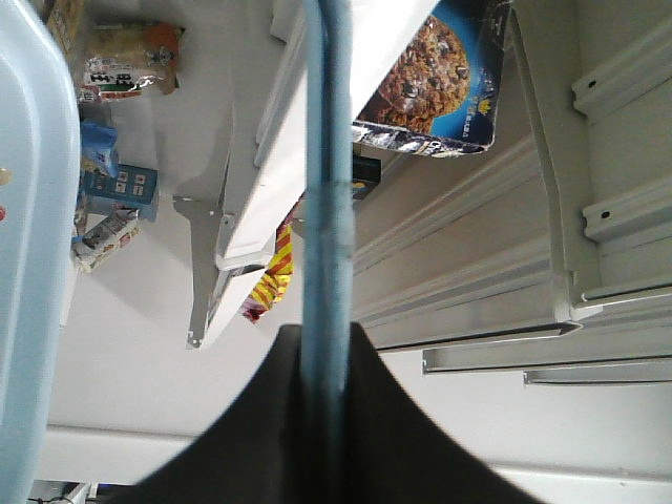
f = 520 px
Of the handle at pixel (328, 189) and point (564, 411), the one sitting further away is point (564, 411).
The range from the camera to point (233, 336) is 1.39 metres.
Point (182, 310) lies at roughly 1.37 metres from the camera.
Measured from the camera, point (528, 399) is 1.47 metres away.
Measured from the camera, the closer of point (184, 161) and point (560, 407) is point (184, 161).
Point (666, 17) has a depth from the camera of 0.41 metres.
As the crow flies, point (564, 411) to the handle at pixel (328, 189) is 1.64 metres.
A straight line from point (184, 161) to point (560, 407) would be 1.24 metres long.
